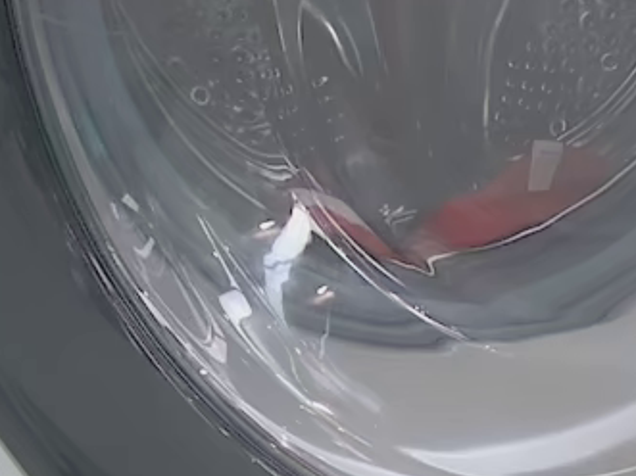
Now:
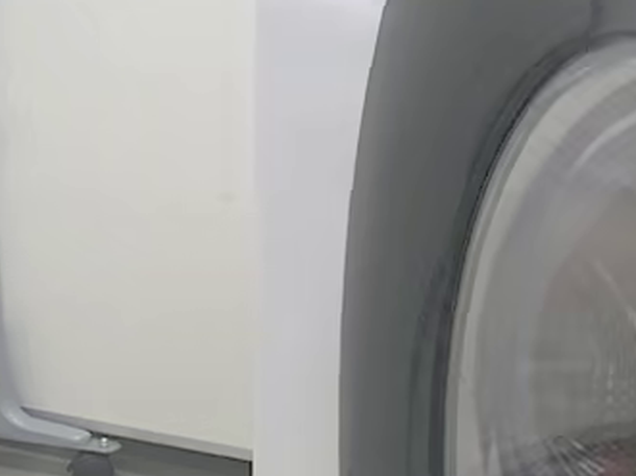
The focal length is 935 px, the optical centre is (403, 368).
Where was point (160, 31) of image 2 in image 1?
out of view
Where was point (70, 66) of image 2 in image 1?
out of view
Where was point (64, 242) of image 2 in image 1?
out of view
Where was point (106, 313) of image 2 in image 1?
out of view
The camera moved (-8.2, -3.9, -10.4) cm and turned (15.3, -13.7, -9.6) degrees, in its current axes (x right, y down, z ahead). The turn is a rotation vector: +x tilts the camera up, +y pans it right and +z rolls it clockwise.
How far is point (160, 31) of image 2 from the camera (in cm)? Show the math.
Same point in image 1: out of view, so can't triangulate
Depth by eye ≈ 101.0 cm
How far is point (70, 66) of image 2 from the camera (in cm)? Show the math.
Same point in image 1: out of view, so can't triangulate
Depth by eye ≈ 105.5 cm
